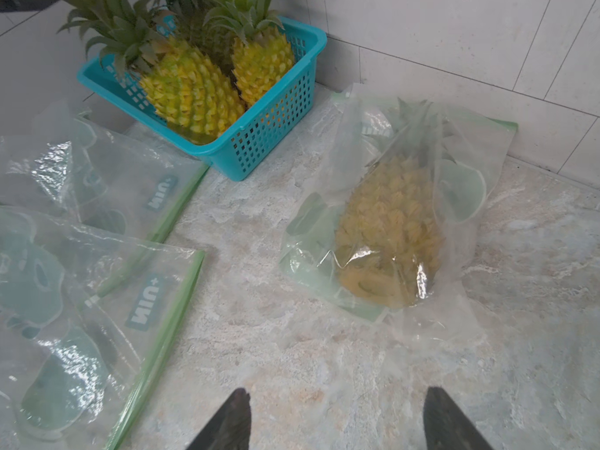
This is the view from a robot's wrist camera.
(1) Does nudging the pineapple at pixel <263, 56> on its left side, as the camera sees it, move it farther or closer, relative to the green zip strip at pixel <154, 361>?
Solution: farther
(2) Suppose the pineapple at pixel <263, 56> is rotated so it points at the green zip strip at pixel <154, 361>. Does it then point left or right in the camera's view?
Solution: left
